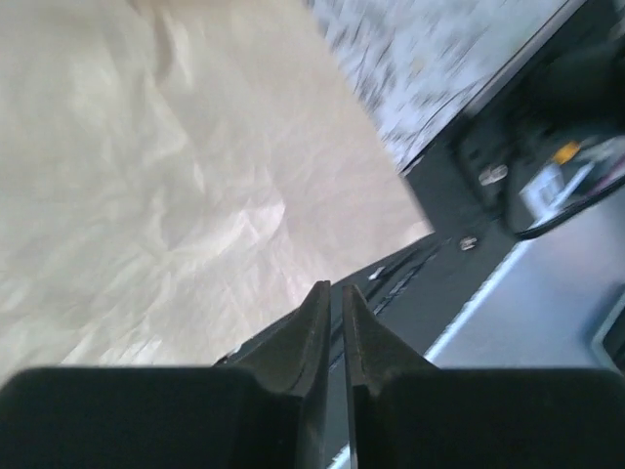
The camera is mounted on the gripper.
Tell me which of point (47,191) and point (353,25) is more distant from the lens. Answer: Point (353,25) is further away.
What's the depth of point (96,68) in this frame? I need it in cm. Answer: Roughly 20.1 cm from the viewpoint.
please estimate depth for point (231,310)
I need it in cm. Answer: It's about 24.2 cm away.
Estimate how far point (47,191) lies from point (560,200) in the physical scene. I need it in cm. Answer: Approximately 35.7 cm.
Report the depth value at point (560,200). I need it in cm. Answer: Estimated at 33.6 cm.
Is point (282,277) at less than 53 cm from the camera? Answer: Yes
